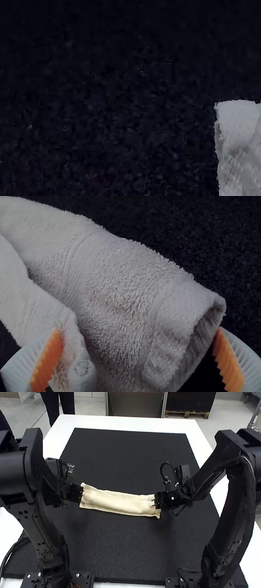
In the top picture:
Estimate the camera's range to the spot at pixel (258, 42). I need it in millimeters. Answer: 196 millimeters, roughly.
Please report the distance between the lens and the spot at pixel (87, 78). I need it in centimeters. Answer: That's 20.3 centimeters.
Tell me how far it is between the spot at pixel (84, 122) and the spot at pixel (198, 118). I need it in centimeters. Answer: roughly 5.1 centimeters
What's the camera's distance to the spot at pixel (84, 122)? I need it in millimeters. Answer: Around 191 millimeters.
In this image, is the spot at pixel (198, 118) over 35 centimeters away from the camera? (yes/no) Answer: no
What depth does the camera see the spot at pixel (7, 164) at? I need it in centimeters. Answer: The camera is 18.8 centimeters from the spot at pixel (7, 164).
